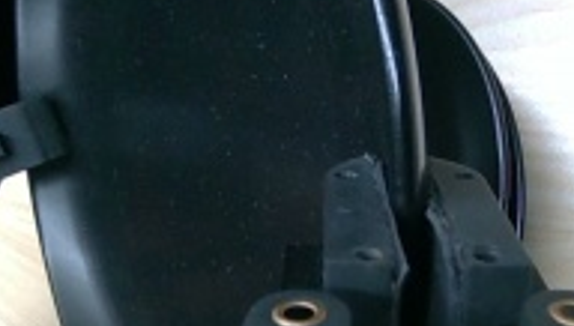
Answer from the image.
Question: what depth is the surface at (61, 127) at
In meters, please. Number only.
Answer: 0.258

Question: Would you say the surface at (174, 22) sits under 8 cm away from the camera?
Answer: no

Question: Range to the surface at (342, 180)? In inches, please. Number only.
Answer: 3.8

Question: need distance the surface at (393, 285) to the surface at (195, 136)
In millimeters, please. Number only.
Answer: 131

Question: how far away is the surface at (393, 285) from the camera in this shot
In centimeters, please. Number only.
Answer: 7.4

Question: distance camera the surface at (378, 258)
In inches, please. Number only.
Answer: 3.0

